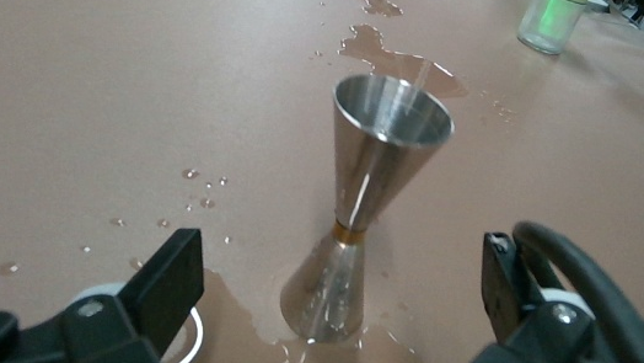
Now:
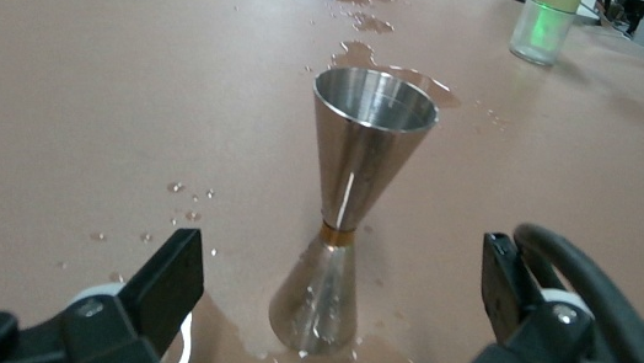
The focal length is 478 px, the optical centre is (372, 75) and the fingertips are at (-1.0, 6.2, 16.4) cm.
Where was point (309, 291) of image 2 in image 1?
[319, 284]
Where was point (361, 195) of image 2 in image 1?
[374, 198]
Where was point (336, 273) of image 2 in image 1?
[346, 269]
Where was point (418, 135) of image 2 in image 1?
[433, 148]
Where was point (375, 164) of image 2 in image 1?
[389, 172]
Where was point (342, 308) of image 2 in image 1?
[351, 301]
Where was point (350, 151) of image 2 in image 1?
[366, 159]
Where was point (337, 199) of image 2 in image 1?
[350, 201]
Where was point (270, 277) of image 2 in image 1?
[282, 266]
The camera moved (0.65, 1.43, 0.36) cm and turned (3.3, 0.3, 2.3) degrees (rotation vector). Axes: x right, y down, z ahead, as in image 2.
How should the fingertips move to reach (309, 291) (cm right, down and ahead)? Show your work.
Same point in image 1: (319, 284)
Lens distortion: small
With the camera's turn undone = (319, 284) rotated by (-3.3, -0.3, -2.3) degrees = (324, 320)
Disparity in y = 320 - 291 = 29 px
Pixels from centre = 320 - 75 = 245 px
Depth = (focal length × move down - pixels from centre × move ahead) / disparity = (478 × 1.43 - 245 × 0.36) / 29 = (683.54 - 88.2) / 29 = 595.34 / 29 = 20.5 cm
Right of the camera = (x - centre x) × depth / focal length = (309 - 372) × 20.5 / 478 = -2.7 cm
Down from the camera = (y - centre y) × depth / focal length = (291 - 75) × 20.5 / 478 = 9.3 cm
Offset = (right, down, depth) - fingertips = (-2.7, 9.3, 20.5) - (-1.0, 6.2, 16.4) = (-1.7, 3.1, 4.1) cm
If I closed now, would that point be between the fingertips? no
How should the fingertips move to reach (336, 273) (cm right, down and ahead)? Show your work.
Same point in image 1: (346, 269)
Lens distortion: small
With the camera's turn undone = (346, 269) rotated by (-3.3, -0.3, -2.3) degrees = (351, 303)
Disparity in y = 303 - 273 = 30 px
Pixels from centre = 303 - 75 = 228 px
Depth = (focal length × move down - pixels from centre × move ahead) / disparity = (478 × 1.43 - 228 × 0.36) / 30 = (683.54 - 82.08) / 30 = 601.46 / 30 = 20.0 cm
Right of the camera = (x - centre x) × depth / focal length = (336 - 372) × 20.0 / 478 = -1.5 cm
Down from the camera = (y - centre y) × depth / focal length = (273 - 75) × 20.0 / 478 = 8.3 cm
Offset = (right, down, depth) - fingertips = (-1.5, 8.3, 20.0) - (-1.0, 6.2, 16.4) = (-0.5, 2.1, 3.6) cm
If I closed now, would that point be between the fingertips? no
